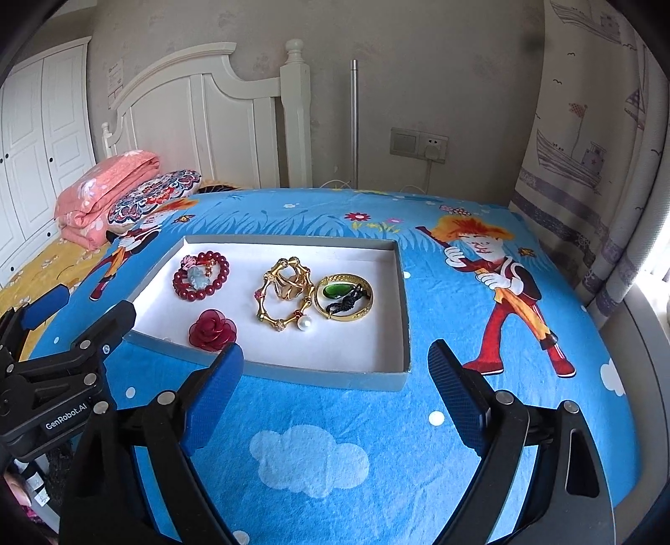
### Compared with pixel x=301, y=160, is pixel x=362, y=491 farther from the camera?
nope

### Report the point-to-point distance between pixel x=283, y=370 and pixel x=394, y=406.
3.5 in

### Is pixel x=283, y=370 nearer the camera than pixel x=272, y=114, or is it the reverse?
pixel x=283, y=370

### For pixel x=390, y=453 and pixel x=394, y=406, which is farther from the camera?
pixel x=394, y=406

